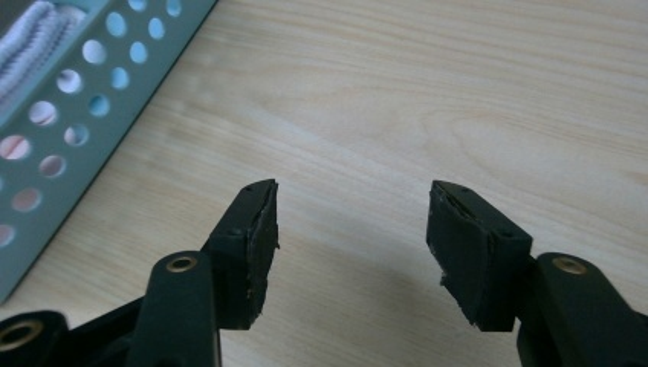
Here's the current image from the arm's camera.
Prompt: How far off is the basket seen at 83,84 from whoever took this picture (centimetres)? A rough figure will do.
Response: 13 centimetres, roughly.

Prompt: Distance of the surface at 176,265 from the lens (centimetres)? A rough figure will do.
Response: Roughly 7 centimetres from the viewpoint.

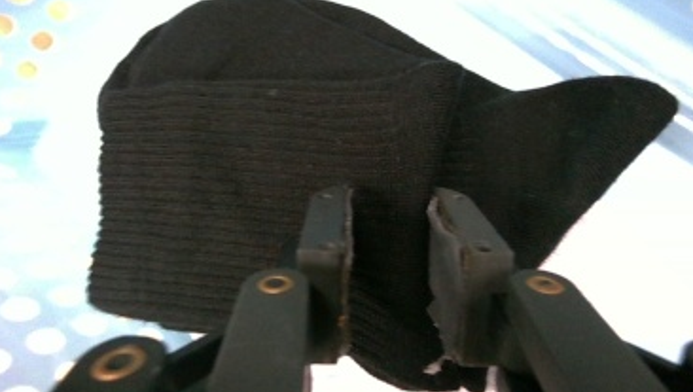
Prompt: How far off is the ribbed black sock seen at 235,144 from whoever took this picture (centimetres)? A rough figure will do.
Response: 14 centimetres, roughly.

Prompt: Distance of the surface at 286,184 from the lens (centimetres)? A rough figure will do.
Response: Roughly 13 centimetres from the viewpoint.

